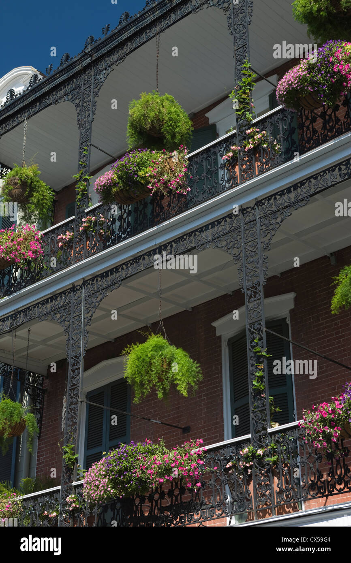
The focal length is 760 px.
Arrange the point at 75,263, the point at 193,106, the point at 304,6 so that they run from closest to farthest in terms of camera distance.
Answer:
the point at 304,6
the point at 75,263
the point at 193,106

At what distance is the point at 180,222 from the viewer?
9867mm

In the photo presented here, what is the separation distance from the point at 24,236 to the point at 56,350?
234 cm

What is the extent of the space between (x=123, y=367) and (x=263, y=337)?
4245 millimetres

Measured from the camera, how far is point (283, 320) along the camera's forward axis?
10.4m

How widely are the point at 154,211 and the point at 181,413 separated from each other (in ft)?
9.93

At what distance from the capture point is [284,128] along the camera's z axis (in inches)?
364

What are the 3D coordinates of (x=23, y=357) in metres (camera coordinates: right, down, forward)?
(-2.65, 1.32, 13.34)

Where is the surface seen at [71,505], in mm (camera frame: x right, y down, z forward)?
(-1268, 2747, 9352)

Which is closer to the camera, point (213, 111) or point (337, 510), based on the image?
point (337, 510)

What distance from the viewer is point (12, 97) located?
13516mm

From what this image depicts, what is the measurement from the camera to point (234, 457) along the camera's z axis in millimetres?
8141

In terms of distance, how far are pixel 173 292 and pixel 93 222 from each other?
1.56m

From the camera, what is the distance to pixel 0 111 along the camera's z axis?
532 inches

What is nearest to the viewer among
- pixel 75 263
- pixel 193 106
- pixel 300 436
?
pixel 300 436

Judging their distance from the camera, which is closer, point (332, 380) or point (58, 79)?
point (332, 380)

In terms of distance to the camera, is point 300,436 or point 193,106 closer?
point 300,436

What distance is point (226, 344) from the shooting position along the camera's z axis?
11.1 meters

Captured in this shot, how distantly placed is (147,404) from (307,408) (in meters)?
2.95

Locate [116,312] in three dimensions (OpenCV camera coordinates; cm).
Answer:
(-91, 47, 1170)

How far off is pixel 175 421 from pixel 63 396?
2.60m

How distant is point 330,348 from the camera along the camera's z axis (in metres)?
9.69

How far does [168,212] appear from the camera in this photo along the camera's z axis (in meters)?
10.1
